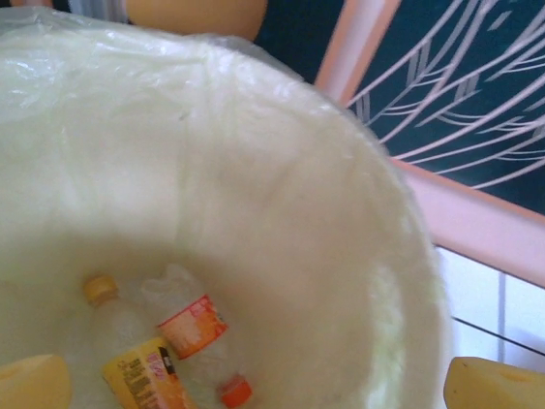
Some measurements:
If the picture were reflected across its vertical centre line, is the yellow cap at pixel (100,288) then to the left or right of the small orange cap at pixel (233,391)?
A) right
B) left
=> A
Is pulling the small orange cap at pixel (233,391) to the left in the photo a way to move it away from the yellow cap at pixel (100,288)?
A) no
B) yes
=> A
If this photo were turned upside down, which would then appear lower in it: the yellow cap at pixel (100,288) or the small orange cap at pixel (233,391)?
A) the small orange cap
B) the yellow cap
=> B
